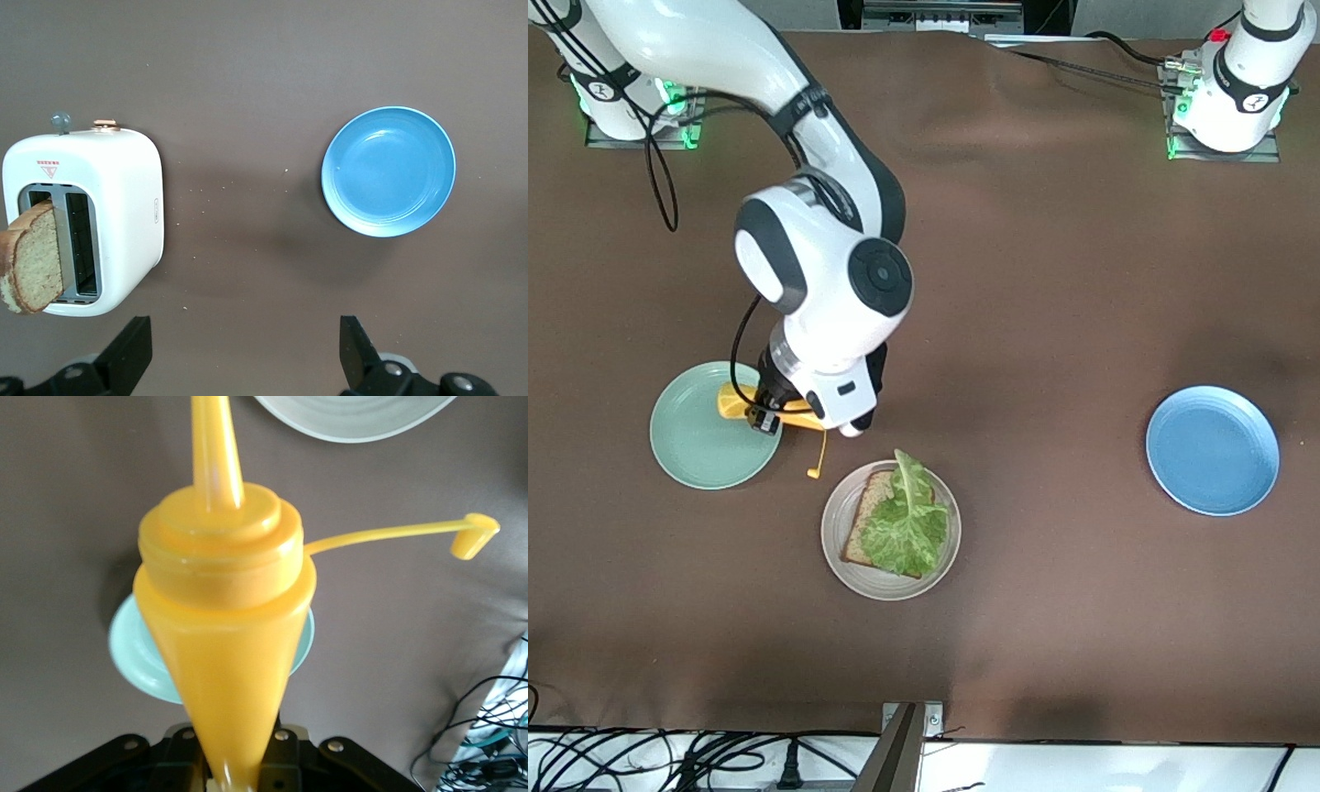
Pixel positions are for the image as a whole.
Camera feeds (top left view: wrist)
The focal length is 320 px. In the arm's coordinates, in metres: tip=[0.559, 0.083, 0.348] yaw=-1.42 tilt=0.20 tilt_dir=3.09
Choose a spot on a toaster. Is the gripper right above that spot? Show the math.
Toaster: at (117, 214)
Going straight down, the gripper lands at: (268, 178)
Error right in the picture ≈ -0.171 m
Error up in the picture ≈ -0.007 m
Picture right, in the arm's axes = (cos(yaw), sin(yaw)) = (cos(-1.42), sin(-1.42)) = (0.150, -0.989)
Picture up, in the arm's axes = (-sin(yaw), cos(yaw)) = (0.989, 0.150)
Move = error right · picture right + error up · picture up = -0.171 · (0.150, -0.989) + (-0.007) · (0.989, 0.150) = (-0.033, 0.168) m
New position = tip + move = (0.559, 0.083) + (-0.033, 0.168) = (0.526, 0.251) m
Distance to move = √((-0.033)² + 0.168²) = 0.171 m
Lined up (within 0.02 m)? 0.171 ≥ 0.02, so no
